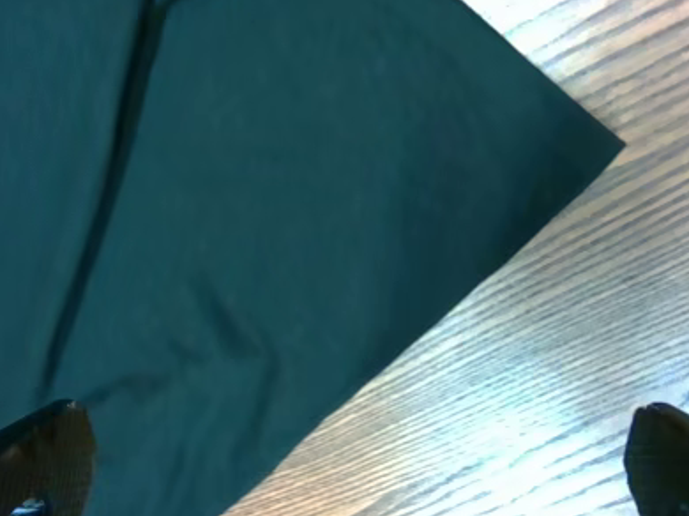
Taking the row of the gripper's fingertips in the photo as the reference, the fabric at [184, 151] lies above it.
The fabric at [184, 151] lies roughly 201 mm from the fingertips.
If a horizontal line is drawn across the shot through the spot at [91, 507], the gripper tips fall above it.
